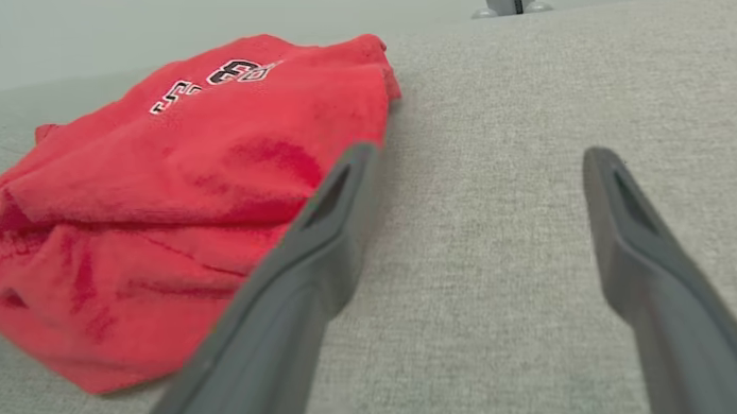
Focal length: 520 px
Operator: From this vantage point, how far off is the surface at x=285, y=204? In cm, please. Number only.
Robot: 17.9
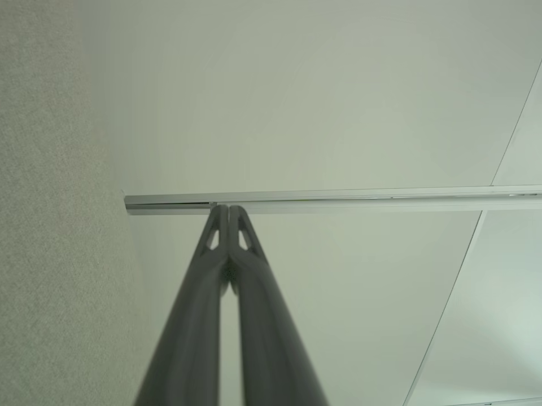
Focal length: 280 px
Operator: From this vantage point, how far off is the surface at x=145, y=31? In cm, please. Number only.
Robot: 48.0
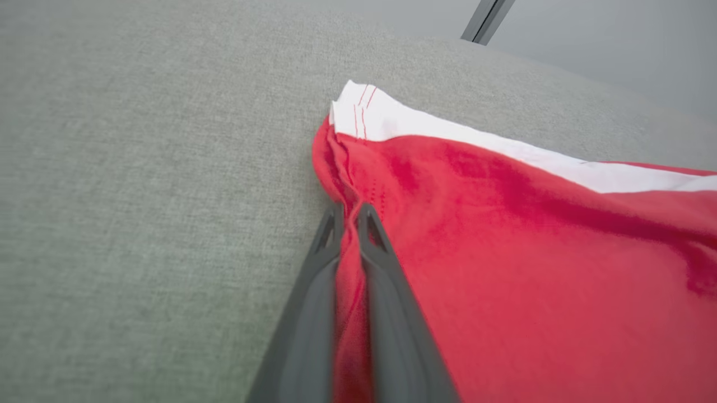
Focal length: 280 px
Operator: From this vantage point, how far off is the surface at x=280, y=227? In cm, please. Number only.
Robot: 12.2
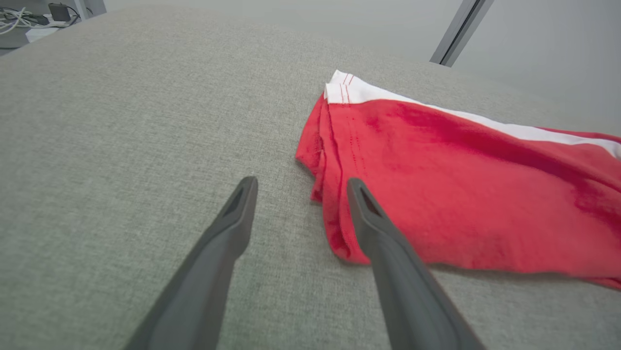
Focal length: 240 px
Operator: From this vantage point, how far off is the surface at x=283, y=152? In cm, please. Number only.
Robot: 16.3
